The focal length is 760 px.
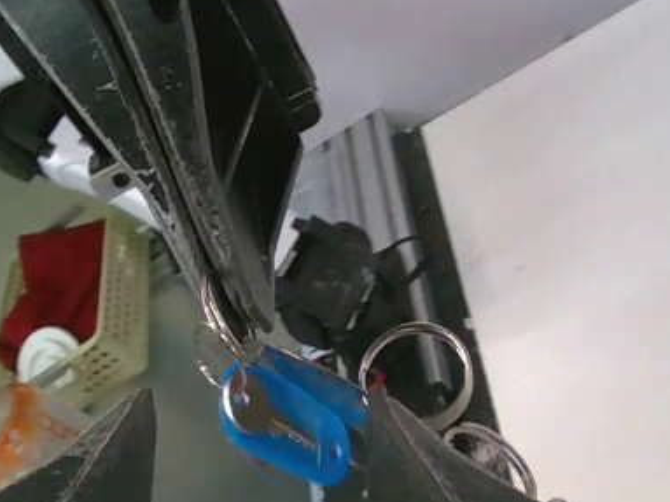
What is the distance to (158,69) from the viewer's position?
180 mm

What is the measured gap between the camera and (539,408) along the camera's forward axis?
0.550 metres

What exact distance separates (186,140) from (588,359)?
1.452 feet

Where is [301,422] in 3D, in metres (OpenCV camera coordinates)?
(-0.008, 0.041, 0.177)

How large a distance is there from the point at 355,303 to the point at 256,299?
0.389 meters

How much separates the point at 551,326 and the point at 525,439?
0.306 ft

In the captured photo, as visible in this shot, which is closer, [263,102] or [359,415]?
[359,415]

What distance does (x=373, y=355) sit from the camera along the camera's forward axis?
0.616m

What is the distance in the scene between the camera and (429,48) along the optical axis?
82.0 cm

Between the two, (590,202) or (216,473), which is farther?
(216,473)

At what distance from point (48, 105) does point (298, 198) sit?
36.2cm

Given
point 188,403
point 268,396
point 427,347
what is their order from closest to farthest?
point 268,396 → point 427,347 → point 188,403

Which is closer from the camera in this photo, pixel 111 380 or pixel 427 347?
pixel 427 347

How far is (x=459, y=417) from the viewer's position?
582 millimetres

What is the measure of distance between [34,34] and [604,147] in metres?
0.558

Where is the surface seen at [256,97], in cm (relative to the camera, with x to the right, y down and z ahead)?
(-2.3, -4.3, 21.7)

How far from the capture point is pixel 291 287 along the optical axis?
1.806 ft

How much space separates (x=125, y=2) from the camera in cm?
18.0

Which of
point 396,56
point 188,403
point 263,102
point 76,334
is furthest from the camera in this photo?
point 76,334

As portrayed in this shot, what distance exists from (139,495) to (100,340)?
704 millimetres

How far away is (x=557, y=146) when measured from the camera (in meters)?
0.687

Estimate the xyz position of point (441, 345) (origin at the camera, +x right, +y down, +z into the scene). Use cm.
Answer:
(8.7, 7.9, 63.0)

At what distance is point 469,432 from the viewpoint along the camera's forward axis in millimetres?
564
